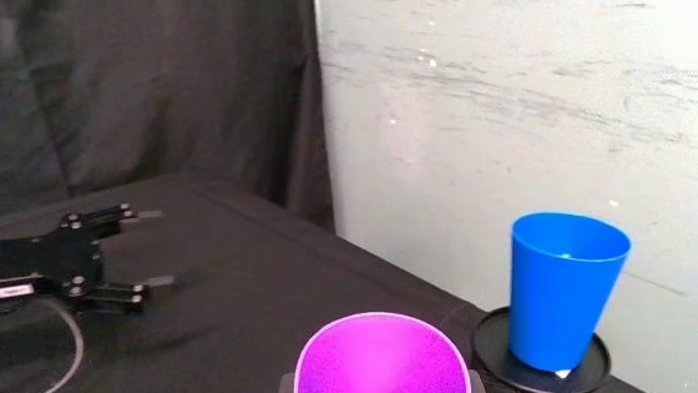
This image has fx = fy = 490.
Need to know how long the blue cup at (560,316) is before moving on. Give it in inches.
4
Give me the range from the camera to the purple cup at (383,379). Give it in inches.
7
Work out how far the blue cup at (560,316) is from the camera's viewpoint. Give it in inches.
11
How distant is the blue cup at (560,316) from the purple cup at (383,379), in inches?
6
the blue cup at (560,316) how wide
Give it in inches.
2
